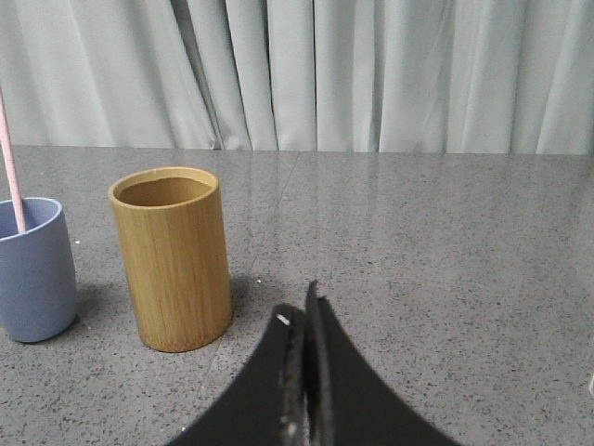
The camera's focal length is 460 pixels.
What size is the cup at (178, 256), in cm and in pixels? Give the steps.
Actual size ≈ 15.1 cm
Edge pixels: (159, 168), (198, 347)
Size in pixels = √((198 − 159)² + (347 − 168)²) = 183 px
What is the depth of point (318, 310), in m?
0.11
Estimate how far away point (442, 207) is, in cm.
59.6
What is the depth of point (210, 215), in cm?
33.9
